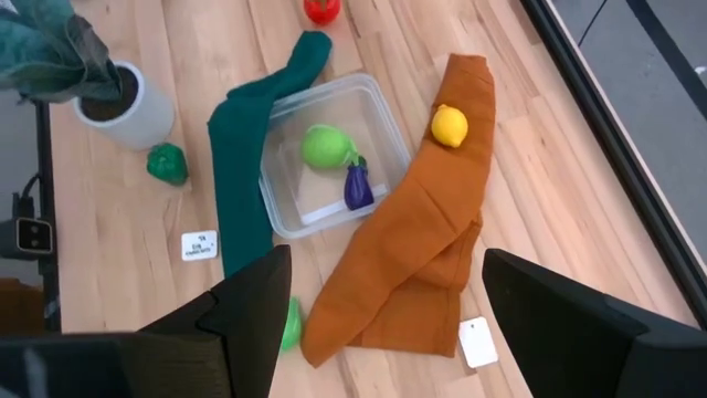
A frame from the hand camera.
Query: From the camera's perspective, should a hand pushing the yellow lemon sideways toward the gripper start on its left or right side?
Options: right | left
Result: right
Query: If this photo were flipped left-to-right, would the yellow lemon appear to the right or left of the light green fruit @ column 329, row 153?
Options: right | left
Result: left
